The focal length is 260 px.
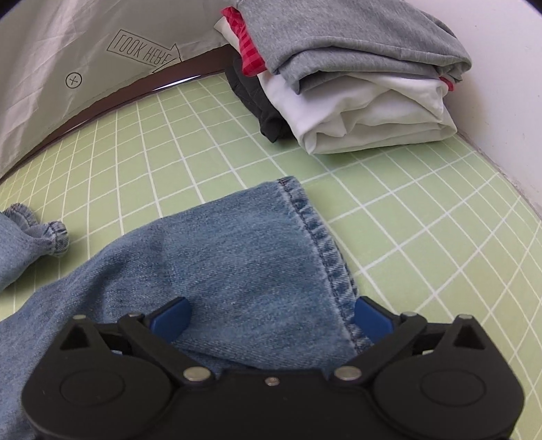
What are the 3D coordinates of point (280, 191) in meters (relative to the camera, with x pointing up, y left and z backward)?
(0.020, -0.007, -0.184)

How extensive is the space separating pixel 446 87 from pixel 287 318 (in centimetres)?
25.9

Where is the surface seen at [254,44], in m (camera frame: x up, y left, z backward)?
(0.153, 0.014, -0.184)

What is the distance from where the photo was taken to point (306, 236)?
166mm

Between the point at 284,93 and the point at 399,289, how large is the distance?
177 mm

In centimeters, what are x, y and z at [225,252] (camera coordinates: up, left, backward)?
(-2.0, 2.9, -16.2)

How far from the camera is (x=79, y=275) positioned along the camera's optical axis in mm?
145

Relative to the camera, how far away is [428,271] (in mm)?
162

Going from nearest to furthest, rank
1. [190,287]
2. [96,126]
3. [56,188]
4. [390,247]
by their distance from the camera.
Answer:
[190,287], [390,247], [56,188], [96,126]

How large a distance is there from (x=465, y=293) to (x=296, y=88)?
7.85 inches

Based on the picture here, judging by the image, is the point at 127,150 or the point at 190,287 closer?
the point at 190,287

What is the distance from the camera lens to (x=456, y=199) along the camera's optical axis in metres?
0.206

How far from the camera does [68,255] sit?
17.8 cm

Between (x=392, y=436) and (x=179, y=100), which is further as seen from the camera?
(x=179, y=100)

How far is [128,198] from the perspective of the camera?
21.6cm

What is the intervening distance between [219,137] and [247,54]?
0.319 feet

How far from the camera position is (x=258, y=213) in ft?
0.588

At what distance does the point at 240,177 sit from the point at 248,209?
0.178ft

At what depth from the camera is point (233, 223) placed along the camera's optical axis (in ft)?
0.577

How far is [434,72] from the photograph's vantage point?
0.168 metres

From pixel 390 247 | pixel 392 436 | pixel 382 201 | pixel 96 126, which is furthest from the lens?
pixel 96 126

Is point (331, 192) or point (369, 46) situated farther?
point (331, 192)
